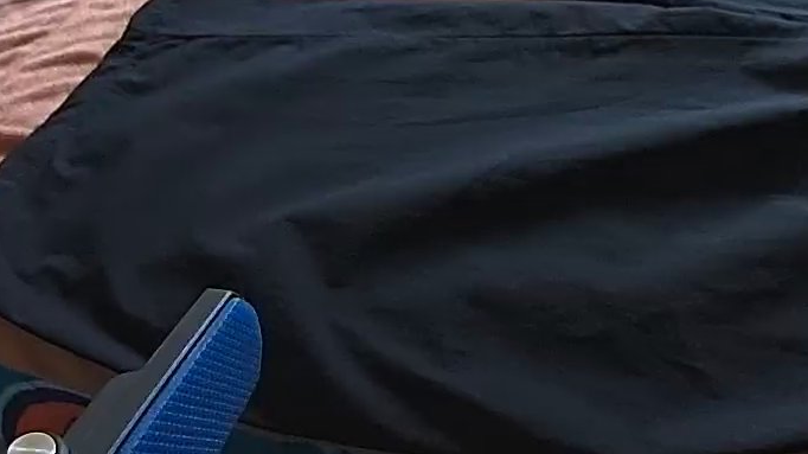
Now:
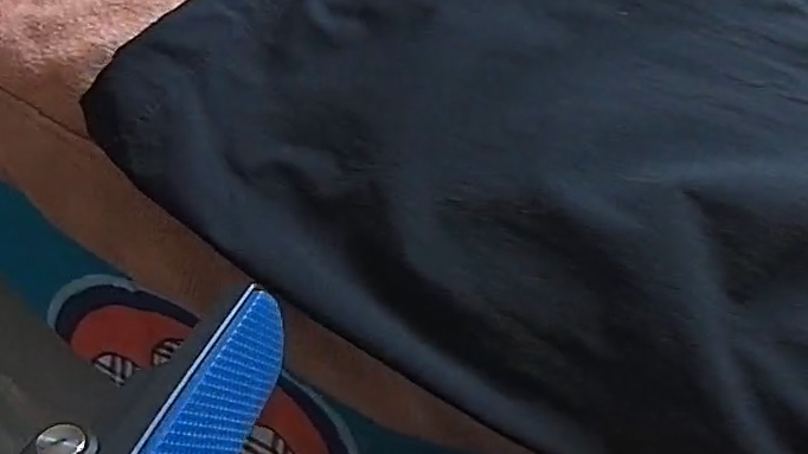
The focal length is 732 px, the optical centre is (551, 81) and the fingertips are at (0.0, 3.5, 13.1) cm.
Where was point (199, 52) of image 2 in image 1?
out of view
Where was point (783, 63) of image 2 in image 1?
[398, 96]
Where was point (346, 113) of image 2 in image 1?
[80, 226]
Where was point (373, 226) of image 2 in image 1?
[101, 292]
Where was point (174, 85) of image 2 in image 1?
out of view
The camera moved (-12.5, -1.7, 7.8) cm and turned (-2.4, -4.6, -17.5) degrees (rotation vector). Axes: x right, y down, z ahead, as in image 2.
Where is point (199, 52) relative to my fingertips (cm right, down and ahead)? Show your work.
Match in image 1: out of view, so can't triangulate
Estimated depth ≈ 18.1 cm
Right of the camera ≈ -9.5 cm
Down from the camera ≈ -0.8 cm
Offset = (right, down, depth) - fingertips = (-9.5, -0.8, 18.1) - (0.0, 3.5, 13.1) = (-9.5, -4.3, 5.0) cm
Between the fingers? no
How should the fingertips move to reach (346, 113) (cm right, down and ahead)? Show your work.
Match in image 1: (80, 226)
Lens distortion: too large to triangulate
Estimated depth ≈ 18.7 cm
Right of the camera ≈ -5.4 cm
Down from the camera ≈ 0.8 cm
Offset = (right, down, depth) - fingertips = (-5.4, 0.8, 18.7) - (0.0, 3.5, 13.1) = (-5.4, -2.7, 5.6) cm
Between the fingers? no
